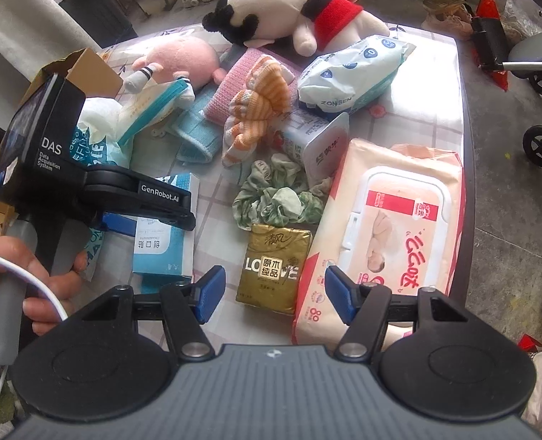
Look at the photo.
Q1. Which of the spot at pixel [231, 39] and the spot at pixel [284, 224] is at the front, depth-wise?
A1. The spot at pixel [284, 224]

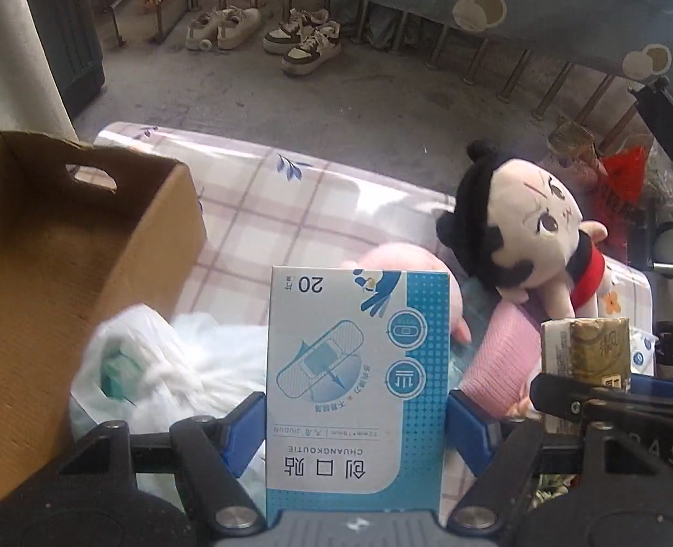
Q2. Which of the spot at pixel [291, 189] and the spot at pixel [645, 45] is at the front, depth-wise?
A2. The spot at pixel [291, 189]

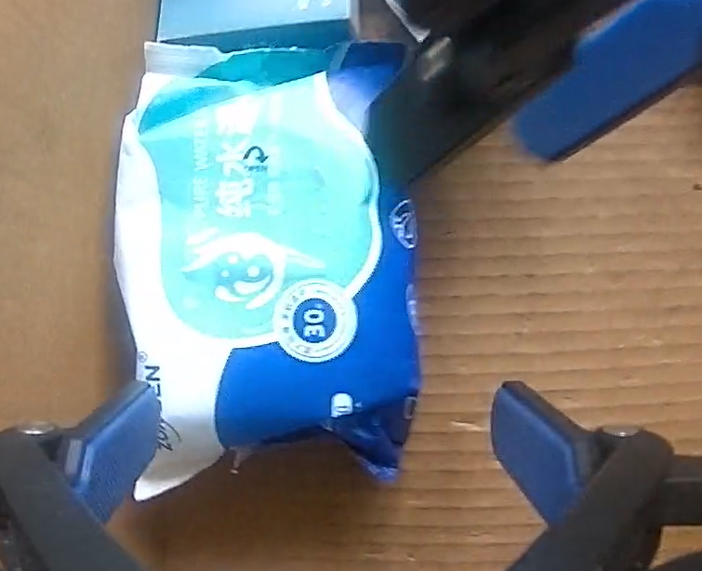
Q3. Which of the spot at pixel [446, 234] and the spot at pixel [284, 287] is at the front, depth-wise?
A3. The spot at pixel [284, 287]

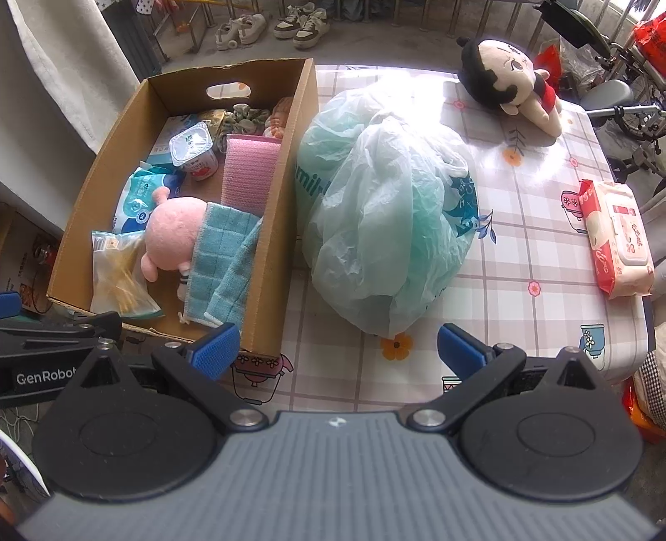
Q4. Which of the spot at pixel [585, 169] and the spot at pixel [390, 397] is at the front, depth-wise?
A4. The spot at pixel [390, 397]

